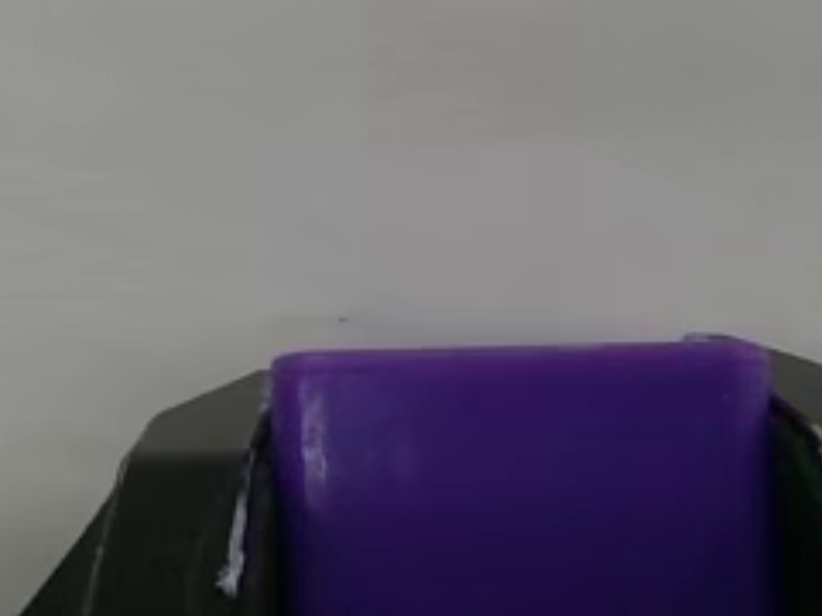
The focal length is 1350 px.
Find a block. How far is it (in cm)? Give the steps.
Location: (529, 590)
Edges: (289, 608), (768, 599)
Span in pixels = sqrt((768 - 289)^2 + (608 - 599)^2) = 479 px
Physical span ≈ 2.8 cm
Distance = focal length * physical span / span in pixels = 1350 * 2.8 / 479 = 7.9 cm
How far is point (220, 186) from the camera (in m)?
0.101
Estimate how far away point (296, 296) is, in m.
0.100
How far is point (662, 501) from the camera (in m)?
0.078
